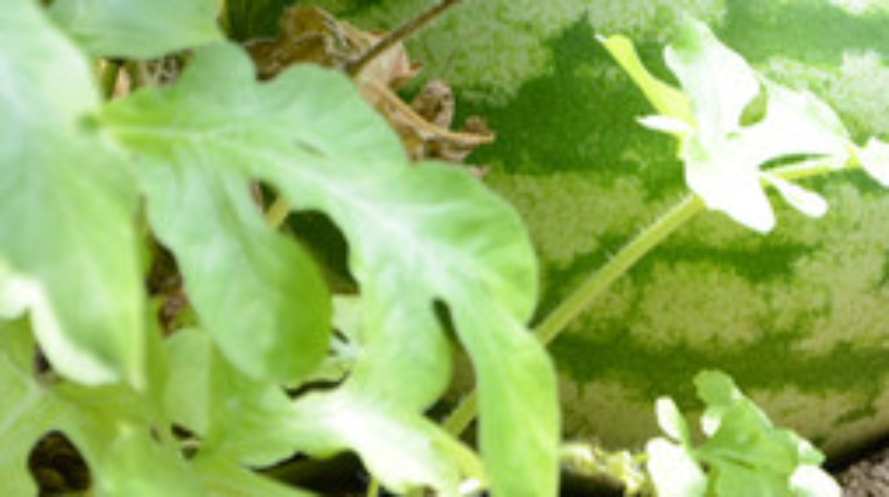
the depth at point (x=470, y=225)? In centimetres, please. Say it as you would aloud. Eighty-six centimetres.
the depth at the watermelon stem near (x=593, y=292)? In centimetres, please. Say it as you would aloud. One hundred nine centimetres.
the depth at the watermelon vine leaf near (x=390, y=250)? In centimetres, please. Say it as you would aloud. Eighty-six centimetres.
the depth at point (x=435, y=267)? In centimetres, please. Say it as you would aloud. Eighty-six centimetres.
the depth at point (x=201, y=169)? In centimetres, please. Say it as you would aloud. Eighty-five centimetres.
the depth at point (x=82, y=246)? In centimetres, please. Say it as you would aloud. Seventy-seven centimetres.
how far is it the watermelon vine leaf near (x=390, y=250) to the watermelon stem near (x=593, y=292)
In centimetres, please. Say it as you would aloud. Twenty-four centimetres.
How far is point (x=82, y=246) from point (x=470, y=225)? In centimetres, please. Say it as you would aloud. Twelve centimetres.
